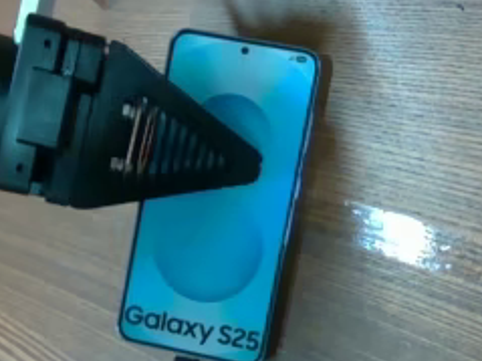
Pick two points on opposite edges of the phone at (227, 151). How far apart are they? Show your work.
Real span ≈ 14.2 cm
Edges: (191, 355), (248, 41)
Apparent span = √((248 - 191)² + (355 - 41)²) = 319 px
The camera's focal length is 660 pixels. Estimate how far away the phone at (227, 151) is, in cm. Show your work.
Distance from the camera = focal length · real span / apparent span = 660 · 14.2 / 319 = 29.4 cm
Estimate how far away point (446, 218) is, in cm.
25.6
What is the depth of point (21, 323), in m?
0.413
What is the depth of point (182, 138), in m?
0.268
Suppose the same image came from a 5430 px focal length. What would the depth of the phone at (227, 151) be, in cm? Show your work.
Distance from the camera = focal length · real span / apparent span = 5430 · 14.2 / 319 = 241.7 cm
